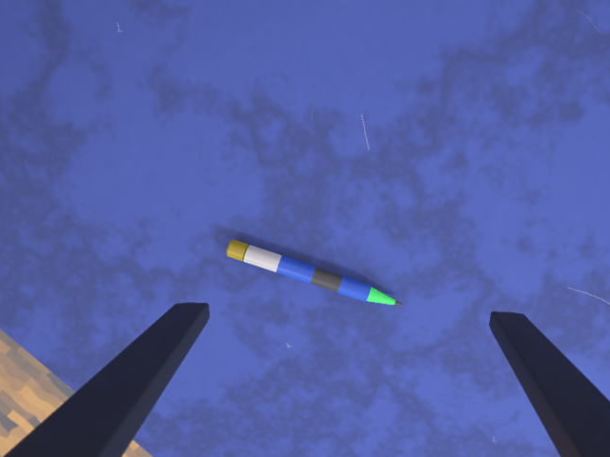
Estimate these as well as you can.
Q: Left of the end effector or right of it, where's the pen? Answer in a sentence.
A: Horizontally, the pen is offset from the gripper to the left.
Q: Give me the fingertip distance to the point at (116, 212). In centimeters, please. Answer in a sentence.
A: The point at (116, 212) lies roughly 18.0 centimetres from the fingertips.
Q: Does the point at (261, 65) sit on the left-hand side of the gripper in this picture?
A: Yes.
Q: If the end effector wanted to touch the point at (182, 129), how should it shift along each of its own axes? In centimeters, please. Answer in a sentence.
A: In the tool frame, the point at (182, 129) is offset from the fingertips by 8.7 centimetres to the left, 3.4 centimetres up and 12.7 centimetres forward.
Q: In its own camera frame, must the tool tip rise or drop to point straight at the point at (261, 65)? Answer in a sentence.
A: Judging by the wrist camera, the tool tip reaches alignment with the point at (261, 65) by moving up.
